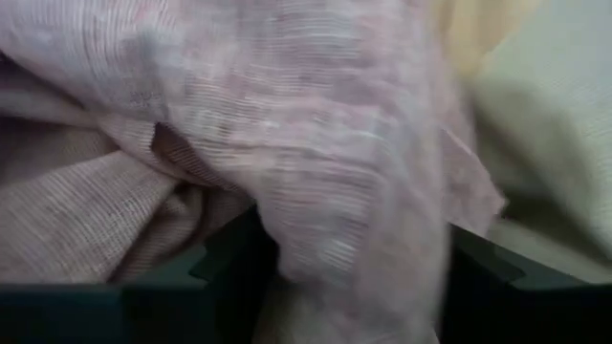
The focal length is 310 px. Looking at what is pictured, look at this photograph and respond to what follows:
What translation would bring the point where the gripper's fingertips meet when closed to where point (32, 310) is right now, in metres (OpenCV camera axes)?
(-0.042, -0.003, -0.074)

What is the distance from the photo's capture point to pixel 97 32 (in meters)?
0.080

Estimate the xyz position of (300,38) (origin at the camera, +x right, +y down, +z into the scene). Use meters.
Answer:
(-0.001, -0.034, 0.078)

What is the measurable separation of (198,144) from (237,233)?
0.024m

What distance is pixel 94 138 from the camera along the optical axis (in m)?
0.099

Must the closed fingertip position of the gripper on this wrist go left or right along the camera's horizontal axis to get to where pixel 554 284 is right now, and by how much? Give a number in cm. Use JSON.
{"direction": "right", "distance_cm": 3.5}

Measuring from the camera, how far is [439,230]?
7.3 cm

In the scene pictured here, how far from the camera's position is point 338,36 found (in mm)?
76

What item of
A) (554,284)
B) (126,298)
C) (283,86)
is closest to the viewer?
(126,298)

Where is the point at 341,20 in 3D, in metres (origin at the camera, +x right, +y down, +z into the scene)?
(0.009, -0.038, 0.077)

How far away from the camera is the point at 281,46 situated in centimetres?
7.9

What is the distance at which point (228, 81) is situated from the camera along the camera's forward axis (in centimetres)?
7.7

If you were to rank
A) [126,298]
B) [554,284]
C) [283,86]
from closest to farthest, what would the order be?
[126,298]
[554,284]
[283,86]

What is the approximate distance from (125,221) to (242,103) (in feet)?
0.163

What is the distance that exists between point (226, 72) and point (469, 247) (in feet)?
0.238

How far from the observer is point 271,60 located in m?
0.080

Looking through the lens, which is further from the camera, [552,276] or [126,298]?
[552,276]

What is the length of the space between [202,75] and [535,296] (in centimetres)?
8.3

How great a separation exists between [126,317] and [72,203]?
0.226ft

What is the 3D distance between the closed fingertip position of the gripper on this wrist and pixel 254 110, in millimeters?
53

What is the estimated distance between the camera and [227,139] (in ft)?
0.244

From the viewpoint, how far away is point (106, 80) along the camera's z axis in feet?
0.275

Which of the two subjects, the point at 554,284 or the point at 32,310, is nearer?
the point at 32,310

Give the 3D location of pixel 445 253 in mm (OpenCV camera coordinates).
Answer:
(34, 20, 76)
